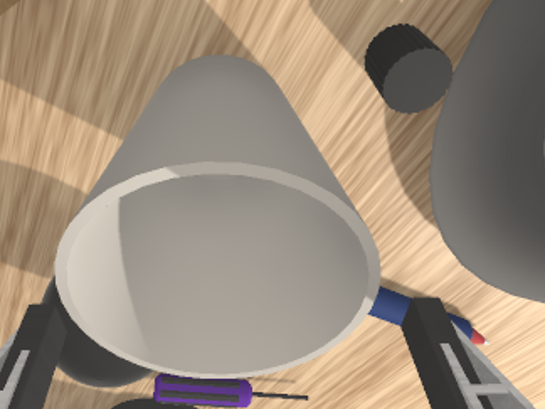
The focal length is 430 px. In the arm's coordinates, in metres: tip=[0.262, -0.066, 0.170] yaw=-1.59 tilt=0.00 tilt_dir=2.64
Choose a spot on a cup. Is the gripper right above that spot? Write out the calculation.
Cup: at (217, 238)
Where the gripper would land: (227, 137)
Offset right in the picture ≈ -0.005 m
Offset up in the picture ≈ -0.026 m
Picture right, in the arm's axes = (cos(yaw), sin(yaw)) = (cos(-1.59), sin(-1.59)) = (-0.019, -1.000)
Picture up, in the arm's axes = (-sin(yaw), cos(yaw)) = (1.000, -0.019)
Move = offset right · picture right + offset up · picture up = -0.005 · (-0.019, -1.000) + (-0.026) · (1.000, -0.019) = (-0.026, 0.005) m
New position = tip + move = (0.262, -0.066) + (-0.026, 0.005) = (0.236, -0.061) m
Distance to move = √((-0.026)² + 0.005²) = 0.026 m
Lined up (within 0.02 m)? 0.026 ≥ 0.02, so no
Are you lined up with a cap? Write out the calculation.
Cap: at (407, 68)
Where the gripper would land: (227, 137)
Offset right in the picture ≈ 0.061 m
Offset up in the picture ≈ 0.037 m
Picture right, in the arm's axes = (cos(yaw), sin(yaw)) = (cos(-1.59), sin(-1.59)) = (-0.019, -1.000)
Picture up, in the arm's axes = (-sin(yaw), cos(yaw)) = (1.000, -0.019)
Move = offset right · picture right + offset up · picture up = 0.061 · (-0.019, -1.000) + 0.037 · (1.000, -0.019) = (0.036, -0.062) m
New position = tip + move = (0.262, -0.066) + (0.036, -0.062) = (0.298, -0.128) m
Distance to move = √(0.036² + (-0.062)²) = 0.072 m
Lined up (within 0.02 m)? 0.072 ≥ 0.02, so no
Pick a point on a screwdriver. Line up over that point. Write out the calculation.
Screwdriver: at (209, 391)
Where the gripper would land: (227, 137)
Offset right in the picture ≈ -0.017 m
Offset up in the picture ≈ -0.198 m
Picture right, in the arm's axes = (cos(yaw), sin(yaw)) = (cos(-1.59), sin(-1.59)) = (-0.019, -1.000)
Picture up, in the arm's axes = (-sin(yaw), cos(yaw)) = (1.000, -0.019)
Move = offset right · picture right + offset up · picture up = -0.017 · (-0.019, -1.000) + (-0.198) · (1.000, -0.019) = (-0.198, 0.021) m
New position = tip + move = (0.262, -0.066) + (-0.198, 0.021) = (0.064, -0.045) m
Distance to move = √((-0.198)² + 0.021²) = 0.199 m
Already lined up (within 0.02 m)? 0.199 ≥ 0.02, so no
